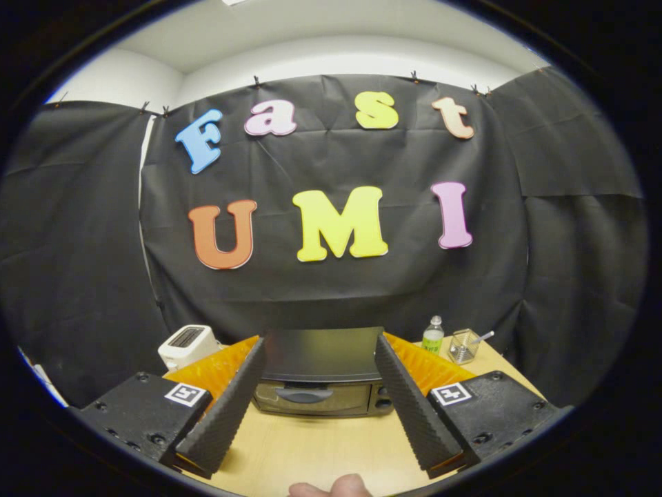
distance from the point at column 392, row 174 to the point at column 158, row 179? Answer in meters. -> Approximately 1.134 m.
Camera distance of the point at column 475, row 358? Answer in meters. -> Approximately 0.519 m.
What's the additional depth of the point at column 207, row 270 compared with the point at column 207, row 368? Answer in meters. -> Approximately 0.735 m.
